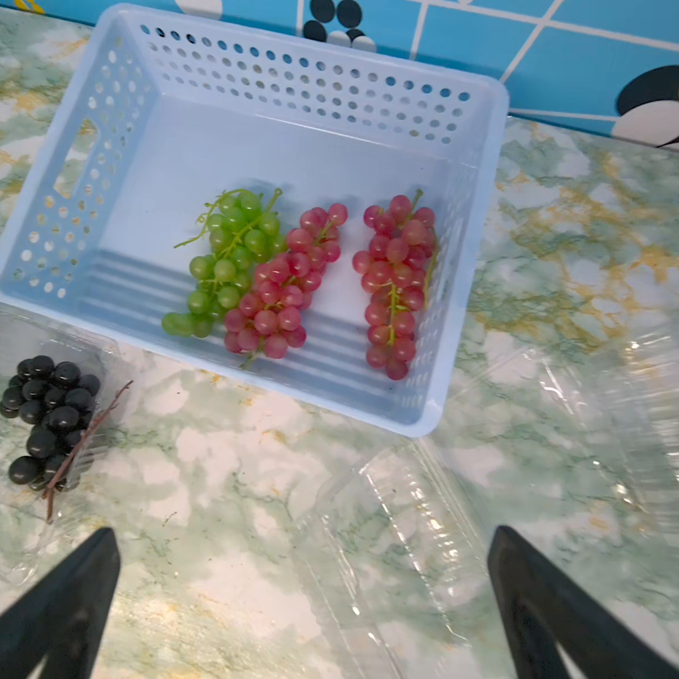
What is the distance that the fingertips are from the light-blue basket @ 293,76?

Looks like 0.355 meters.

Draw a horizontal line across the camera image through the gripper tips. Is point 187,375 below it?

No.

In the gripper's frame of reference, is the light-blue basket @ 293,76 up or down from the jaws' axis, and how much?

Move the gripper 0.127 meters up.

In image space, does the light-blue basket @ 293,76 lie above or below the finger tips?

The light-blue basket @ 293,76 appears above the finger tips in the image.

